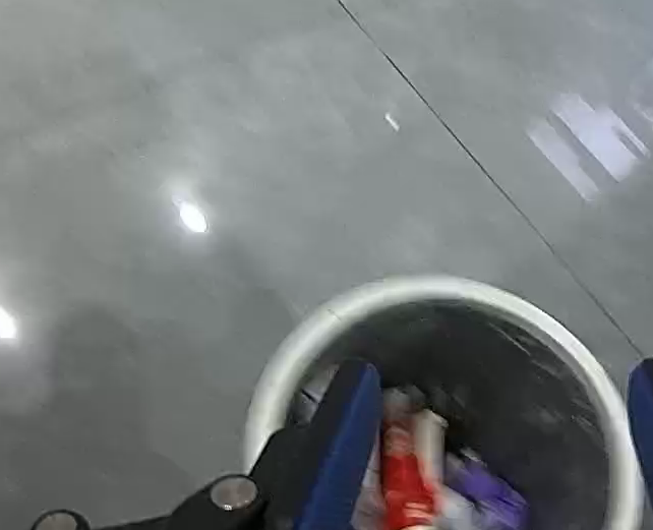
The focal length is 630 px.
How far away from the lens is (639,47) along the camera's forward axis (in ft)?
3.260

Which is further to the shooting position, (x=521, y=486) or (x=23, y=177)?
(x=23, y=177)

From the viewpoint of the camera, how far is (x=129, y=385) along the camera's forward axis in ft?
1.966

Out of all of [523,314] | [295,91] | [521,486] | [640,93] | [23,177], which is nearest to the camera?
[523,314]

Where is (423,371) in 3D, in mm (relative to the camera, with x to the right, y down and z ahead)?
(72, 82, 470)

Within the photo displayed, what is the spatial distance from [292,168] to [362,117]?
0.417 feet

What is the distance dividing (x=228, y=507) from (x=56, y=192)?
67.1 centimetres

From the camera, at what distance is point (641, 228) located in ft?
2.611

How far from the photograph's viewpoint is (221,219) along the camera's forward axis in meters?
0.697

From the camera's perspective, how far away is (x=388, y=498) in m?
0.425

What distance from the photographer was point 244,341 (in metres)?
0.639

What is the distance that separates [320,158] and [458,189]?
0.177 m

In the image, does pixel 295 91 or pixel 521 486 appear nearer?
pixel 521 486

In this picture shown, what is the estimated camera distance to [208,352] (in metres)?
0.627

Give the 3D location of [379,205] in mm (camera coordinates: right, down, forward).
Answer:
(63, -70, 739)

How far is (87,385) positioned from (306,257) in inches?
10.88

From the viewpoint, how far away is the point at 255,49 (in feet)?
2.687
